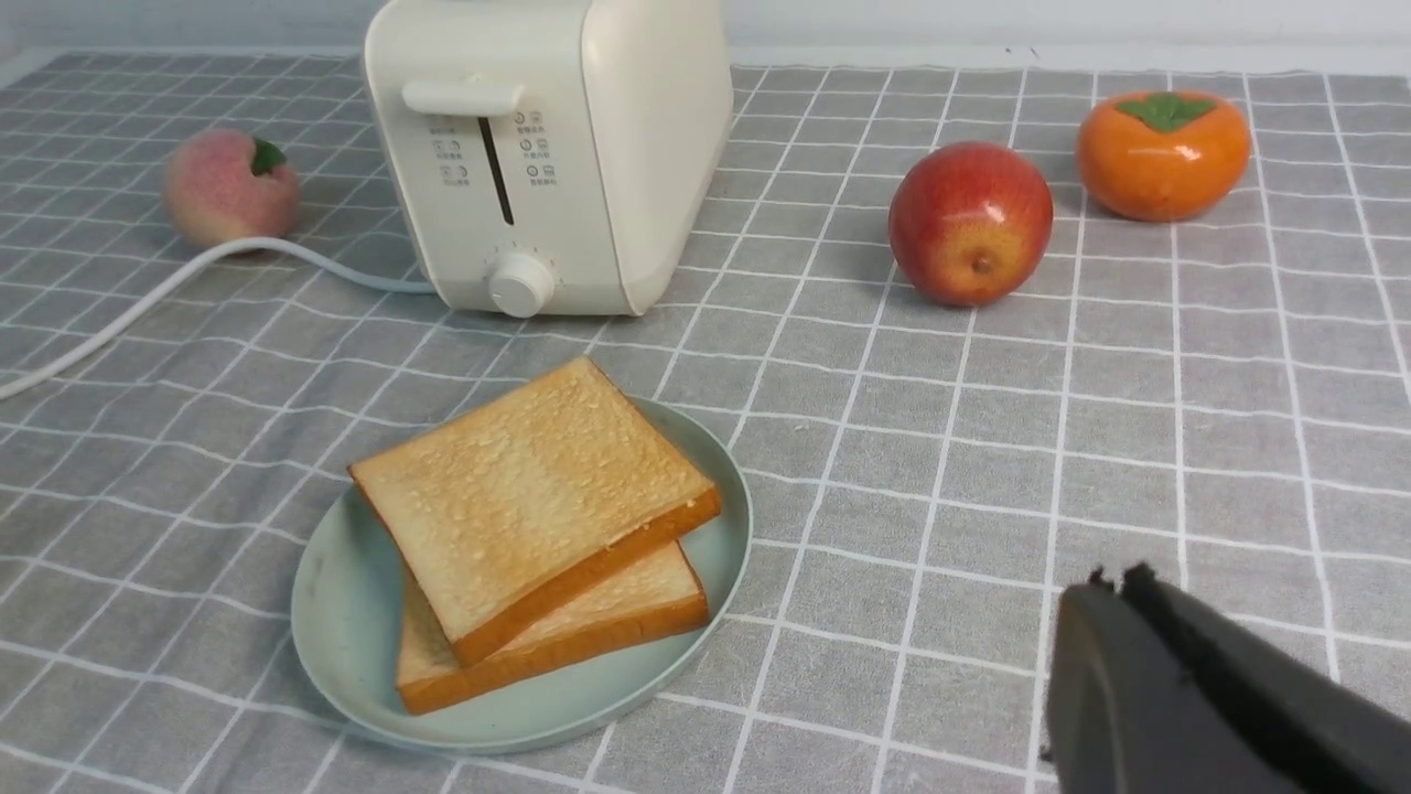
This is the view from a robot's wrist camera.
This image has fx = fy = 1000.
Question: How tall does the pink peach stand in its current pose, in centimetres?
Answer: approximately 7.2 cm

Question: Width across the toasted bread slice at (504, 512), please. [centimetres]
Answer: approximately 11.4 cm

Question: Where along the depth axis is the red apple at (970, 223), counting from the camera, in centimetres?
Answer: approximately 47.4 cm

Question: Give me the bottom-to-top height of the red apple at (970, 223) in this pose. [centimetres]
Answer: approximately 7.6 cm

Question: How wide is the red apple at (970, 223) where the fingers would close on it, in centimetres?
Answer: approximately 7.8 cm

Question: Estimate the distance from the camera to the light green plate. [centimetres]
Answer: approximately 41.4 cm

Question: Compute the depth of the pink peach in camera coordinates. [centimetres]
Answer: approximately 60.3 cm

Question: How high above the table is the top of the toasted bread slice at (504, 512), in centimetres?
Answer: approximately 3.4 cm

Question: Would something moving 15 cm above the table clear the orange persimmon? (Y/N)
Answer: Y

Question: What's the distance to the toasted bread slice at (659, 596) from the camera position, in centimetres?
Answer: approximately 38.0 cm

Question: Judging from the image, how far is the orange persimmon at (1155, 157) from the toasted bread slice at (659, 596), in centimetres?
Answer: approximately 35.3 cm

